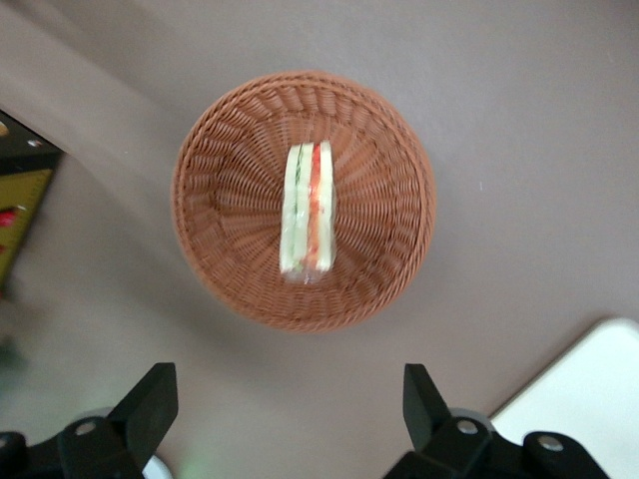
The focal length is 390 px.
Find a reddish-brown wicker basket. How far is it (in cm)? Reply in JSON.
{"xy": [232, 162], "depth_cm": 46.1}
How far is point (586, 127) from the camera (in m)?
0.433
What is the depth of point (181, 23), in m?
0.429
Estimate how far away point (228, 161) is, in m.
0.460
